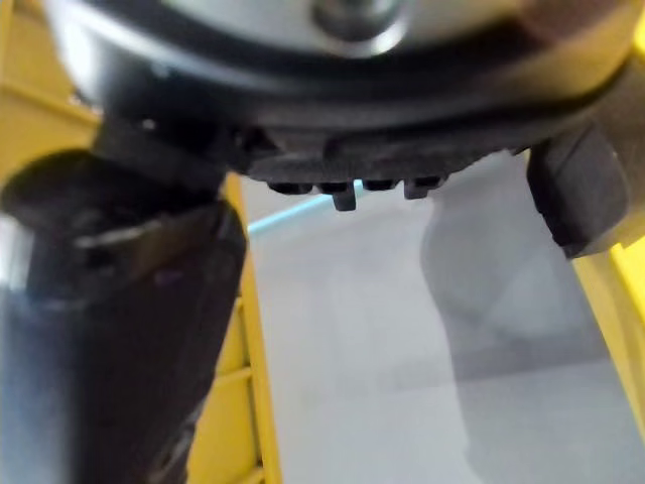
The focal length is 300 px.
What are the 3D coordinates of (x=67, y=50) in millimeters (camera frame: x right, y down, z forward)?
(-42, -31, 46)

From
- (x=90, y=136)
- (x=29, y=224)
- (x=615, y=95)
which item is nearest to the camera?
(x=29, y=224)

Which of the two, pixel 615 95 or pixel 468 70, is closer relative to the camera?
pixel 468 70

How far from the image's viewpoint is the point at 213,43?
46mm

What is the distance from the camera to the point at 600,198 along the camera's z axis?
5.68 inches

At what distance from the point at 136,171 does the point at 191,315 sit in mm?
26

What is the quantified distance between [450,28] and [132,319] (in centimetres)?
6.8

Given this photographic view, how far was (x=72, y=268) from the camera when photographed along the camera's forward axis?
39mm

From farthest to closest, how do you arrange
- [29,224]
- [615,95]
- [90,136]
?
[90,136] > [615,95] > [29,224]

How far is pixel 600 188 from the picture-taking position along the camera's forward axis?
14.1 cm

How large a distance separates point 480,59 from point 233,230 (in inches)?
2.14

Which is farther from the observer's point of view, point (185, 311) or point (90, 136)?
point (90, 136)

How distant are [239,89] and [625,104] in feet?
0.51

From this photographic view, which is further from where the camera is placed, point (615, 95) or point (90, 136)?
point (90, 136)

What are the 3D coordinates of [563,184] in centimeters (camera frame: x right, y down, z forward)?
(12.0, -3.4, 15.7)

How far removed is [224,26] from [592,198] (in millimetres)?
177

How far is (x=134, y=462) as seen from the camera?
51 millimetres

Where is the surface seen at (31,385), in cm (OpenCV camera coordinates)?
(-4.6, 2.1, 4.5)

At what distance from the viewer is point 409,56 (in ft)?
0.16

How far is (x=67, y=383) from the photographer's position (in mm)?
45

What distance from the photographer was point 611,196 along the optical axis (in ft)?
0.46

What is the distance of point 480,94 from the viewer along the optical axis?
52 millimetres
